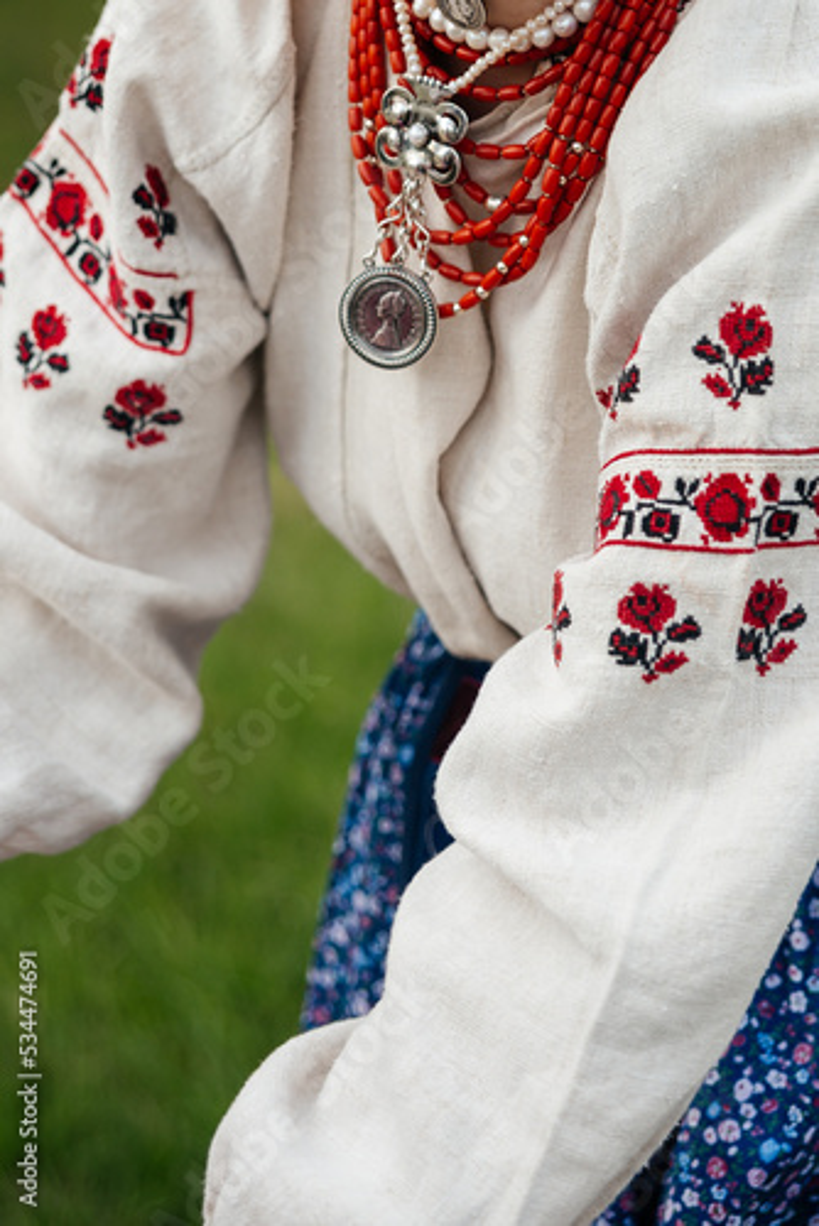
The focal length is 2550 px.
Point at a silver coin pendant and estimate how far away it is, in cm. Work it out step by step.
Position in the image: (388, 317)
Edges: (369, 268), (408, 364)
Size in the image = sqrt((408 - 369)^2 + (364 - 268)^2) = 104 px
Physical size: about 3.9 cm
Distance from the camera = focal length * physical size / size in the image = 2550 * 3.9 / 104 = 95.6 cm
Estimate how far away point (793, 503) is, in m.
0.86
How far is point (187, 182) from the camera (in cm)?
100.8
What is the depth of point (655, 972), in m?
0.86
